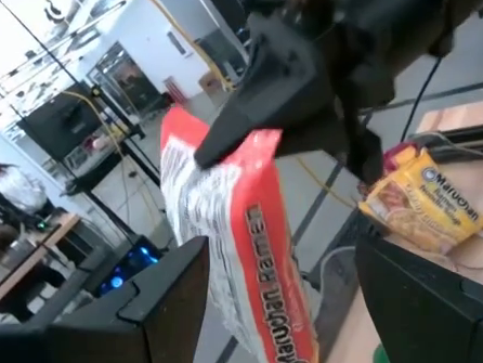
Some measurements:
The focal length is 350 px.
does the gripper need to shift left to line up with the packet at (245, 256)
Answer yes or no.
Yes

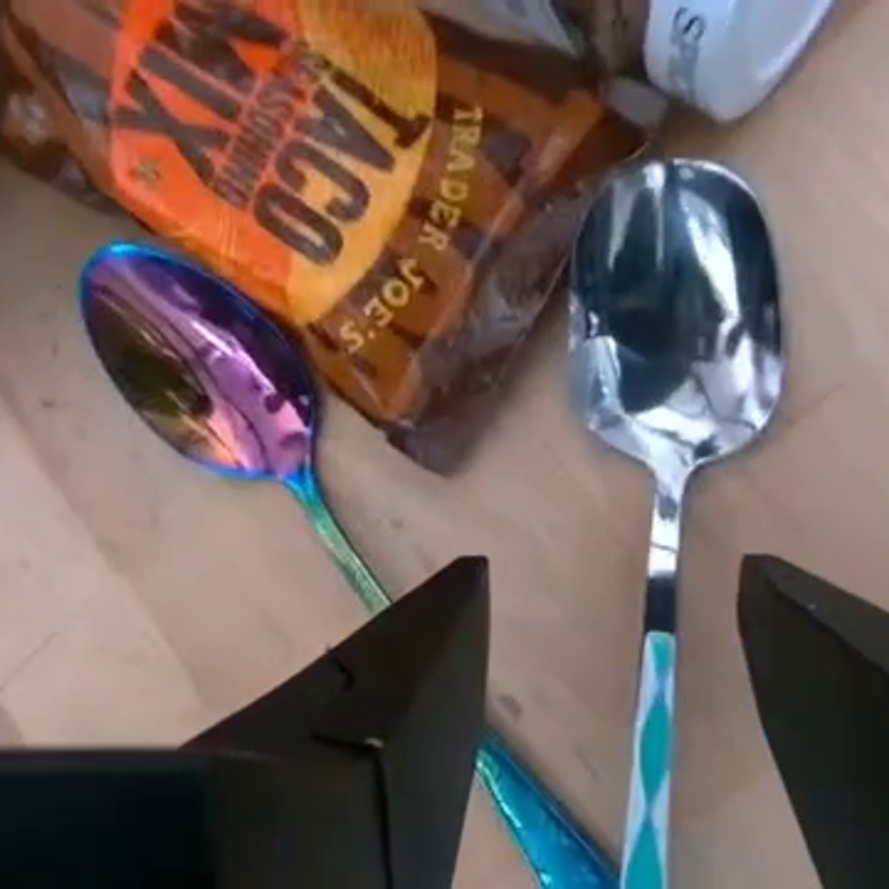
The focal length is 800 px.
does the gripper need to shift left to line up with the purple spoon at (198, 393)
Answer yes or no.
Yes

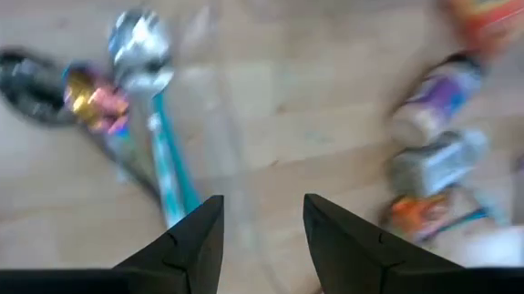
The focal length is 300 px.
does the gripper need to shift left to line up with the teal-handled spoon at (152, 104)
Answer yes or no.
Yes

